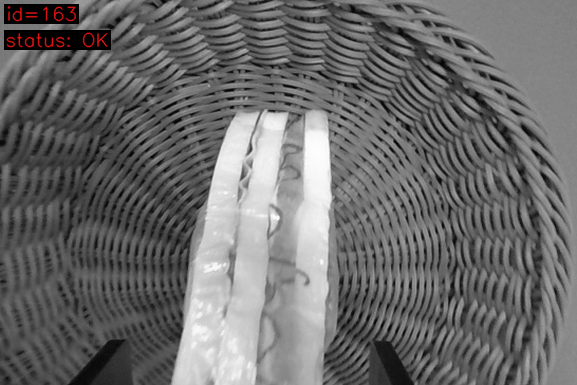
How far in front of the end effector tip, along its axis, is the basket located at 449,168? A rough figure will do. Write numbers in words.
six centimetres
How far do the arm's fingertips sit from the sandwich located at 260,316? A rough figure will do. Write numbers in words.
three centimetres
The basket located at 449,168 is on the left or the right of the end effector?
right
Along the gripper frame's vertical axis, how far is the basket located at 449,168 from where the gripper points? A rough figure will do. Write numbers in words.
up seven centimetres
